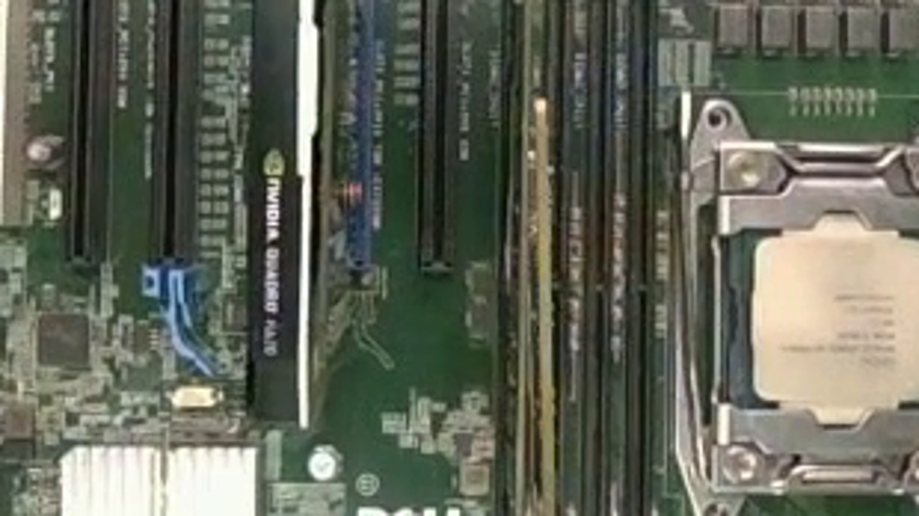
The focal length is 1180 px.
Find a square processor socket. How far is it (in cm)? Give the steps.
Location: (840, 292)
Edges: (841, 217), (841, 422)
Apparent size = 422 - 217 = 205 px
Physical size ≈ 4.8 cm
Depth = focal length × physical size / apparent size = 1180 × 4.8 / 205 = 27.6 cm
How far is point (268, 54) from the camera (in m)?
0.209
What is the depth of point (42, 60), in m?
0.274
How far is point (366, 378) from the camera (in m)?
0.277
